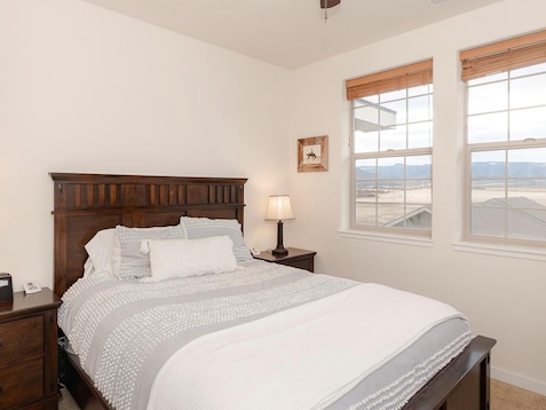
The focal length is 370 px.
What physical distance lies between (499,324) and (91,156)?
3.35 meters

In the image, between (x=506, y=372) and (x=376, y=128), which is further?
(x=376, y=128)

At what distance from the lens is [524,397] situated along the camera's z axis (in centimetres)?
254

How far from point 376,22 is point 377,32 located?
0.21 meters

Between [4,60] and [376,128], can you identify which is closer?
[4,60]

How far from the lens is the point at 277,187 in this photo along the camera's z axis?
4.21 m

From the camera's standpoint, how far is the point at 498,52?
2.78 metres

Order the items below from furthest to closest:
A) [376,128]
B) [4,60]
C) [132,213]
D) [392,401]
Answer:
[376,128] > [132,213] > [4,60] > [392,401]

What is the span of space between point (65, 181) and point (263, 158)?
2012 millimetres

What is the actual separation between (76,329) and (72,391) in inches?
20.5

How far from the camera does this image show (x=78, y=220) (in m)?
2.70

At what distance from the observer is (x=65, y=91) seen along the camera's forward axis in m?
2.69

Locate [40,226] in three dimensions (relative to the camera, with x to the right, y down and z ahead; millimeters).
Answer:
(-1635, 149, 2580)

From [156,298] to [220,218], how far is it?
1531mm

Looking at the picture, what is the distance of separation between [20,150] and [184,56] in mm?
1587

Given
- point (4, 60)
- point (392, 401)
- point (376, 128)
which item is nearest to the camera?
point (392, 401)

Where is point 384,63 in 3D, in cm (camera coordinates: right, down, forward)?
(103, -131, 342)

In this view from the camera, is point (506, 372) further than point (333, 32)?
No

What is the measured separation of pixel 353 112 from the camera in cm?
386

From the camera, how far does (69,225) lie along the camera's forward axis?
8.74 feet

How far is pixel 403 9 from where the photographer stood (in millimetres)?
2840

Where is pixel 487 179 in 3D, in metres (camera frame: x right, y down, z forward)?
(1.72, -0.21, 2.97)

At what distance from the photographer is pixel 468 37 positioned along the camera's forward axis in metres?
2.88
